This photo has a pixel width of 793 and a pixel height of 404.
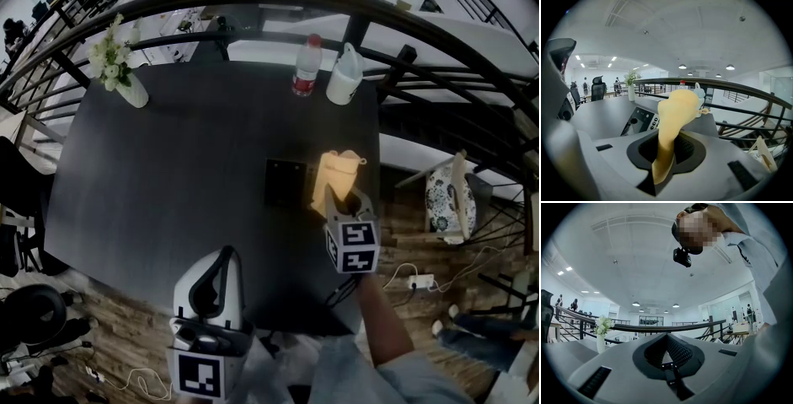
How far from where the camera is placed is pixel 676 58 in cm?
388.3

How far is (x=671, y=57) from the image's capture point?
3810 millimetres

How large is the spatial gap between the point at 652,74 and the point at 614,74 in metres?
4.481

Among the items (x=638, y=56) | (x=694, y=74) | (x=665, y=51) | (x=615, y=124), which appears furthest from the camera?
(x=694, y=74)

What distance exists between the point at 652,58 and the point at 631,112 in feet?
11.587

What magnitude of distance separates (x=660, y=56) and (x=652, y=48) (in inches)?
28.02

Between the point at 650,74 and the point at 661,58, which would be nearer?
the point at 661,58

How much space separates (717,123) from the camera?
467 mm

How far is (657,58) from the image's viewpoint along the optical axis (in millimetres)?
3084

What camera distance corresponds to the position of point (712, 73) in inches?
170.37

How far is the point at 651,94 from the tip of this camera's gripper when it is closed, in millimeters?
772

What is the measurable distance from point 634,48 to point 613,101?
2876 millimetres

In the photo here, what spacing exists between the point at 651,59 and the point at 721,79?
5.793 meters

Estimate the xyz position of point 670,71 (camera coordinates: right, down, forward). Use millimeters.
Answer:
(183, -2294, 4668)

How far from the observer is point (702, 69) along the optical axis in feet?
14.910

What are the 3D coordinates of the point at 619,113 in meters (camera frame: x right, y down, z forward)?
(-0.342, 0.095, 0.344)

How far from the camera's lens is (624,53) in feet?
5.903

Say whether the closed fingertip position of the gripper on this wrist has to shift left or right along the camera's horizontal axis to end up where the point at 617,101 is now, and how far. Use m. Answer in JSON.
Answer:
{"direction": "left", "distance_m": 0.554}

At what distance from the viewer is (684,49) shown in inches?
112.67

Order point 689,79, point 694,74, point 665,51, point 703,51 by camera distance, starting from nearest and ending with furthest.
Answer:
point 689,79, point 703,51, point 665,51, point 694,74

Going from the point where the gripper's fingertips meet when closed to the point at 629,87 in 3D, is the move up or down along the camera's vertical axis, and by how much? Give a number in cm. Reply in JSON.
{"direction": "up", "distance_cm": 18.5}

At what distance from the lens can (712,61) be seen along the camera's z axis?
3.241 metres

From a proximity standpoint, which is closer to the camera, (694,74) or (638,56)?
(638,56)

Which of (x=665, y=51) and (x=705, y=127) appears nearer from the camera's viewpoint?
(x=705, y=127)

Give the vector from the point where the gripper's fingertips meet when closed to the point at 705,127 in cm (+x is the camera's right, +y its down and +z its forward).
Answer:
(19.9, 9.2, 15.6)

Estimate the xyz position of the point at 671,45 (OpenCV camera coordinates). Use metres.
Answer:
(0.212, -3.030, 2.661)

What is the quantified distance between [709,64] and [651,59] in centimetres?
433.9
